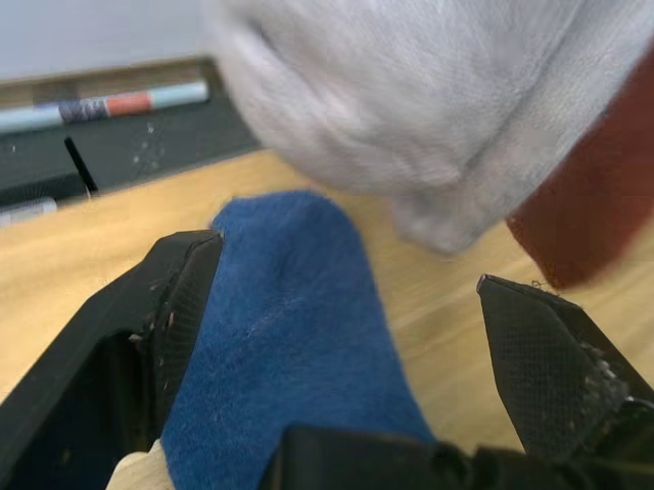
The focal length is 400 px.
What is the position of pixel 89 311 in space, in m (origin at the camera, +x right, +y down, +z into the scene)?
(-0.037, 0.011, 0.064)

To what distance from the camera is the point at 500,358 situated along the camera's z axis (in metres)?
0.095

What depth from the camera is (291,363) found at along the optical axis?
14.2 centimetres

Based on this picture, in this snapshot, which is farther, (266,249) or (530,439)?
(266,249)

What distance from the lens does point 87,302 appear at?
0.217 feet

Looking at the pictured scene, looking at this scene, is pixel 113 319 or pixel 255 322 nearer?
pixel 113 319

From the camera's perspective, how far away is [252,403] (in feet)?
0.439

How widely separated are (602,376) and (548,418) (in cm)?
1.5

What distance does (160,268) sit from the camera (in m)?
0.074

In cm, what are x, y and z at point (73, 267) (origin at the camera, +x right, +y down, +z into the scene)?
(-9.9, 1.0, 15.9)

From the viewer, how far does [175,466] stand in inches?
5.08

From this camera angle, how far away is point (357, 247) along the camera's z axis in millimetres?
170

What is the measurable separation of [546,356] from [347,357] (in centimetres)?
8.0

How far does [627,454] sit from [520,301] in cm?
3.5

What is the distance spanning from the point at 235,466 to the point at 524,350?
0.094 metres

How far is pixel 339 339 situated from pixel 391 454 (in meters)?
0.102

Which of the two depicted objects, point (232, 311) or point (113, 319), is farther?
point (232, 311)

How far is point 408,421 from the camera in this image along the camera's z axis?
0.137 m

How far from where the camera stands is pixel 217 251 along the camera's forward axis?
0.096 meters

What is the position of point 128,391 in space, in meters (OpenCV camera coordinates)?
(-0.031, 0.023, 0.064)

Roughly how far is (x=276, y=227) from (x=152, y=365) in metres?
0.106
